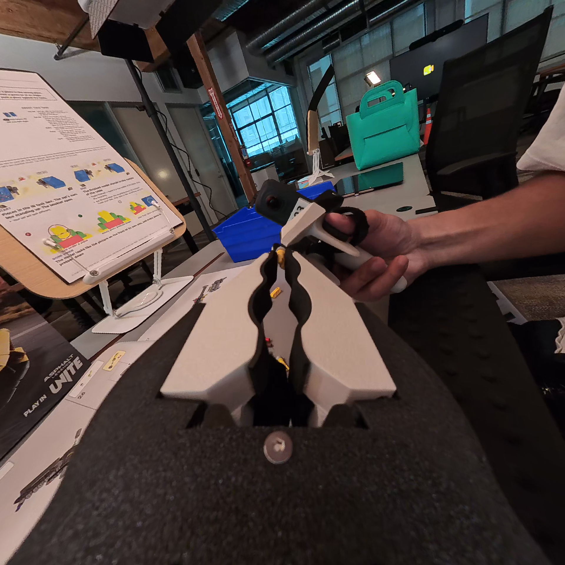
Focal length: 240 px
**Question:** does the surface at 119,344 sit closer to the lens than the surface at 550,89 does
**Answer:** Yes

**Question:** Which is farther out, the surface at 286,325 or the surface at 536,422?
**Answer:** The surface at 286,325

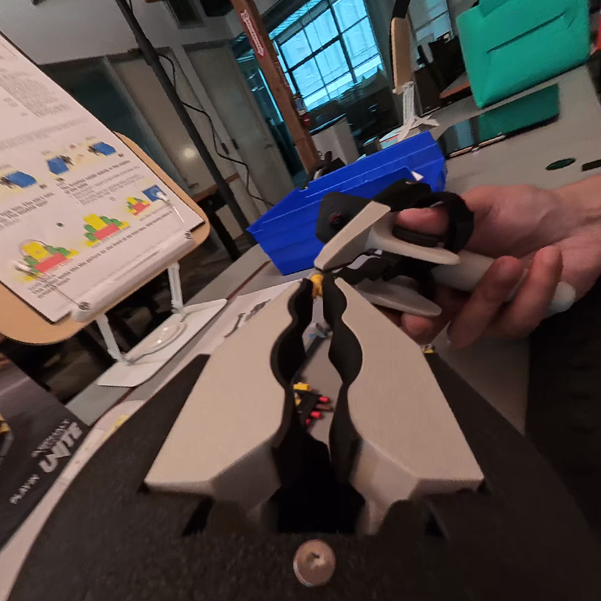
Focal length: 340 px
**Question:** does the surface at 250,277 sit closer to the lens than the surface at 199,506 does
**Answer:** No

**Question:** Which is farther out, the surface at 59,203 or the surface at 307,550?
**Answer:** The surface at 59,203

